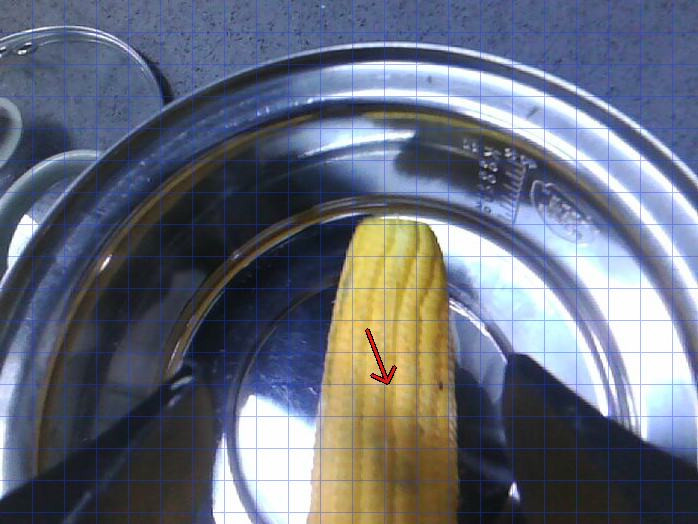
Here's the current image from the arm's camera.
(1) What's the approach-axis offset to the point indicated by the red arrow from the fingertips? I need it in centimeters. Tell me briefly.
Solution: Still 4.8cm.
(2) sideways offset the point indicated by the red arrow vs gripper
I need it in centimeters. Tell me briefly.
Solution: Maybe 1.1cm right.
